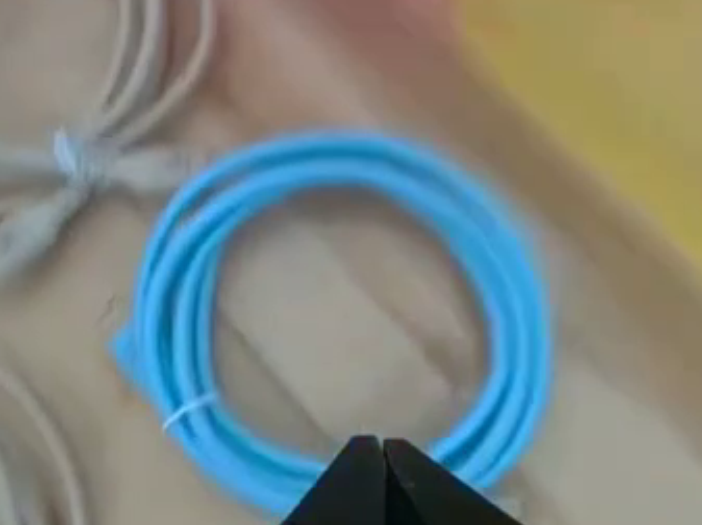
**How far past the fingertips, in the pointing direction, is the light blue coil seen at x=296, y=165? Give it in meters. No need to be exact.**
Approximately 0.15 m.

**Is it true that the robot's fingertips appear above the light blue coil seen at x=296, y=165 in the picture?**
No.

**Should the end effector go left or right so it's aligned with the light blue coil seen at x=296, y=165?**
The light blue coil seen at x=296, y=165? left.

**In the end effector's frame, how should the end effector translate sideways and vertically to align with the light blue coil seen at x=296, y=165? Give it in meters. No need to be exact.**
You'd move 0.02 m to the left and 0.03 m up.

